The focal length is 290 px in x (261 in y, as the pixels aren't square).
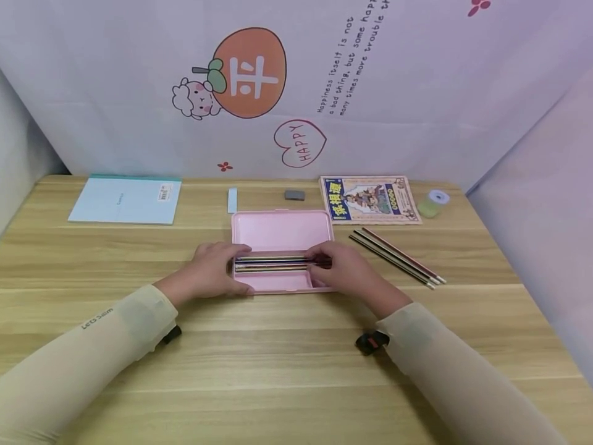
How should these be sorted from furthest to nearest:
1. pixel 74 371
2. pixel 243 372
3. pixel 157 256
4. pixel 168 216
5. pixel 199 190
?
pixel 199 190 → pixel 168 216 → pixel 157 256 → pixel 243 372 → pixel 74 371

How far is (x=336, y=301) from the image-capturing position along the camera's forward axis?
534mm

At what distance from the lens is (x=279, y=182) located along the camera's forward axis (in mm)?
725

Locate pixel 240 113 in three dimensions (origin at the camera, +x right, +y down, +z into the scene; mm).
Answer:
(-105, -227, 537)

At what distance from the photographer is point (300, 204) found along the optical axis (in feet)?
2.144

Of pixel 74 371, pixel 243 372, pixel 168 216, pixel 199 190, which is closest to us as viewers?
pixel 74 371

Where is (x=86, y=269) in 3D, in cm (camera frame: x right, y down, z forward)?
(-37.4, 9.5, 47.9)

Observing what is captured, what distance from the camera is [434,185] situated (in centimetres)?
76.4

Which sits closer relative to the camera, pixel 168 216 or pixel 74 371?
pixel 74 371

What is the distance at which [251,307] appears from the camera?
50.1 centimetres

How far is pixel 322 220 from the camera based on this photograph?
1.964ft

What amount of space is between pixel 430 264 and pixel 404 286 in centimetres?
8.6

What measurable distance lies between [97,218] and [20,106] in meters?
0.257

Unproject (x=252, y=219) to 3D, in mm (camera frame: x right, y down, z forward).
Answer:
(-85, -6, 557)

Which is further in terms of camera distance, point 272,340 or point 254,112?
point 254,112

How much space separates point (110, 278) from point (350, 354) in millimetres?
422

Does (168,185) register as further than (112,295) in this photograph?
Yes

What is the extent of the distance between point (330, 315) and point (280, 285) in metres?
0.100

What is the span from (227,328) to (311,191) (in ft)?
1.300

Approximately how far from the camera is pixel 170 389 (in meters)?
0.403

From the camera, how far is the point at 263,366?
1.474 feet

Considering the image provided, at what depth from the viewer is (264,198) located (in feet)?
2.175

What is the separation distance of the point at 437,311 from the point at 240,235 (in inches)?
15.04
